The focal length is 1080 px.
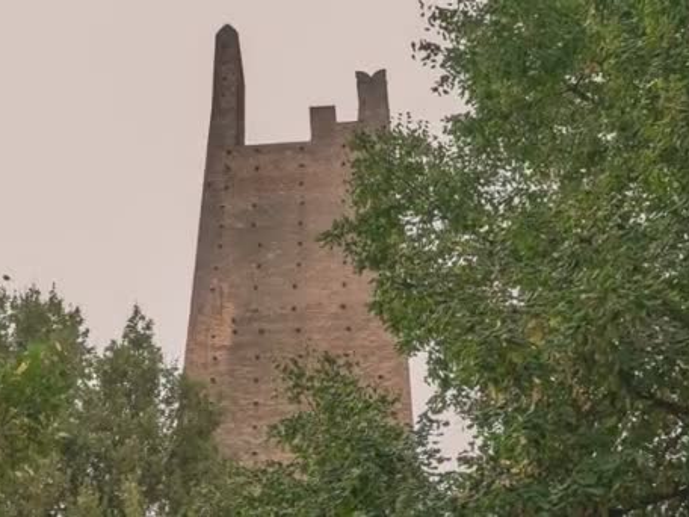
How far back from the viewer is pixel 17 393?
205 inches

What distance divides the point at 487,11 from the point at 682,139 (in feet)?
11.8

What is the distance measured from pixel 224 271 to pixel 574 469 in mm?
18655

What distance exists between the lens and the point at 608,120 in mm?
6539

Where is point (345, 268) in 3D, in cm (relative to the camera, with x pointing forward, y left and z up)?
(2341, -2, -21)

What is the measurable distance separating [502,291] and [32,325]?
7645 millimetres

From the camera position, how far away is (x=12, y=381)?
5.15 m

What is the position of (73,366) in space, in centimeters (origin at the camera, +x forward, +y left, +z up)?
(1124, 284, -113)

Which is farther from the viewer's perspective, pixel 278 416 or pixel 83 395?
pixel 278 416

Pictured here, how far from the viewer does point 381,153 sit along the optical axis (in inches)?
344

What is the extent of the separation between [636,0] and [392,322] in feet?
9.15

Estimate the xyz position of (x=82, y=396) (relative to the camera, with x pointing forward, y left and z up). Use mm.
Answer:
(11518, 2808, -1482)

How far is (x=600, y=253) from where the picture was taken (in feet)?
17.6

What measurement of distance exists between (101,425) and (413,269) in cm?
594

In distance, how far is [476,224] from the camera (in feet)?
25.8

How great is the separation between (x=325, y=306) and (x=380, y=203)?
14339 millimetres

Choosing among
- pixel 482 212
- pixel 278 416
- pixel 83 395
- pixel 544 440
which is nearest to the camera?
pixel 544 440

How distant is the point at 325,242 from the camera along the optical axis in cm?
967

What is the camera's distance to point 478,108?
8.38 metres

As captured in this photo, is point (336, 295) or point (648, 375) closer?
point (648, 375)

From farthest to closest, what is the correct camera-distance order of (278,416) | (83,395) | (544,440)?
1. (278,416)
2. (83,395)
3. (544,440)

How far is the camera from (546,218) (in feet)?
21.8
